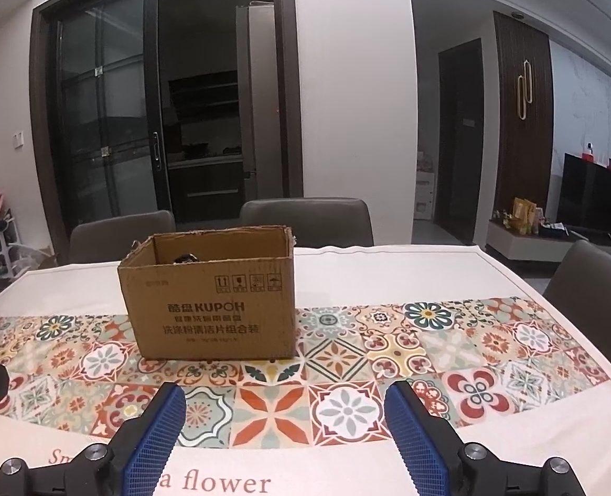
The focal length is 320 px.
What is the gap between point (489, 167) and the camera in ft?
8.243

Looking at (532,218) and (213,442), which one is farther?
(532,218)

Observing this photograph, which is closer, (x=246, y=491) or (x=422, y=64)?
(x=246, y=491)

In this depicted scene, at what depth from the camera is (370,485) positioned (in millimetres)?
246

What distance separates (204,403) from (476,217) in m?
3.085

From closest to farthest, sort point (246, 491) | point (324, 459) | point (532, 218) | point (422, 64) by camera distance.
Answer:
point (246, 491) → point (324, 459) → point (532, 218) → point (422, 64)

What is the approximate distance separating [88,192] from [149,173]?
0.439 meters

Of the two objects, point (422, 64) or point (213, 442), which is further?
point (422, 64)

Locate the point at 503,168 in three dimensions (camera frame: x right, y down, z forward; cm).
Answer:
(168.8, -74.6, 234.3)

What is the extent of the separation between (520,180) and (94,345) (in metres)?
3.076

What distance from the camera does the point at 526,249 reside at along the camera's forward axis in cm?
216.3

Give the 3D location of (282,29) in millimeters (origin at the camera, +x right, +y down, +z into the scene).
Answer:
(-90, -1085, 1324)

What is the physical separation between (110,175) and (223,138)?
2121mm

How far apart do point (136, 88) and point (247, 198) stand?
929 mm

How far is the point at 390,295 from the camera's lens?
23.73 inches

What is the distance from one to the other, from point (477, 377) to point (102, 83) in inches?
80.90

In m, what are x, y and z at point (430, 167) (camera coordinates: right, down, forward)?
(1.528, -1.027, 3.704)

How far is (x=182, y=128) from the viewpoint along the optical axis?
11.339ft

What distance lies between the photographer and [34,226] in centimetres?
151.8

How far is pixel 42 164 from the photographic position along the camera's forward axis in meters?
1.426

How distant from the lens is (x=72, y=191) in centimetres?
160.8

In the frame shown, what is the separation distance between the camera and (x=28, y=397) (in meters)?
0.314

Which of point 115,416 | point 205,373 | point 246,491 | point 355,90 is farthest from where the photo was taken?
point 355,90
